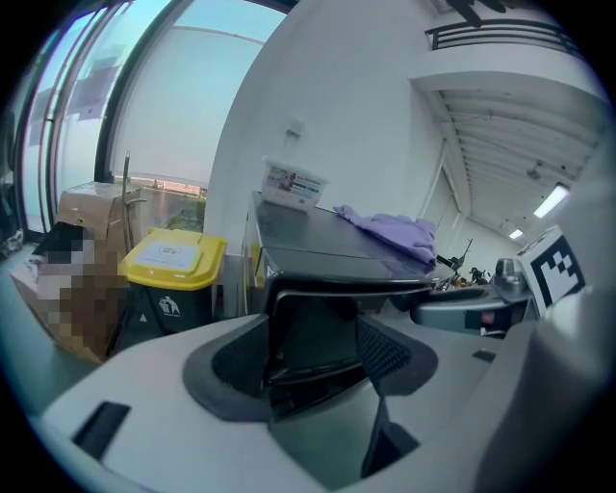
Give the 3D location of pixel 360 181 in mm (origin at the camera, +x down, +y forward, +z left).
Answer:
(-499, 1060, -391)

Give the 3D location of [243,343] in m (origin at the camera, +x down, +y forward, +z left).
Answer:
(0.048, 0.059, 0.033)

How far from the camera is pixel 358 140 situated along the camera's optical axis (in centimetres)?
89.1

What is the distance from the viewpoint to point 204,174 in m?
0.789

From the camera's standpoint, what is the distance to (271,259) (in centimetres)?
9.4

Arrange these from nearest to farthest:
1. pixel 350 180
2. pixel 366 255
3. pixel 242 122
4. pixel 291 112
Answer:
pixel 366 255
pixel 242 122
pixel 291 112
pixel 350 180

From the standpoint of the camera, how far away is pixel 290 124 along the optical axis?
0.677 meters

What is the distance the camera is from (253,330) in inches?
2.66

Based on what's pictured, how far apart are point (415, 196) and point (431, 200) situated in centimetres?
107.7

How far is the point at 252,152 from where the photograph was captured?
667mm

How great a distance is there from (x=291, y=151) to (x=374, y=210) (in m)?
0.905

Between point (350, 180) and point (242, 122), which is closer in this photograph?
point (242, 122)

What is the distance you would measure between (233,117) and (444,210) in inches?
161.73

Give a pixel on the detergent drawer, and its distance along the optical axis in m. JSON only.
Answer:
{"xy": [313, 332], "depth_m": 0.094}

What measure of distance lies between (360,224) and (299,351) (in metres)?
0.372

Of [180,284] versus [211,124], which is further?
[211,124]

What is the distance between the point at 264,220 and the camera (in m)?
0.144

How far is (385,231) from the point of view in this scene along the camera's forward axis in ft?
1.078
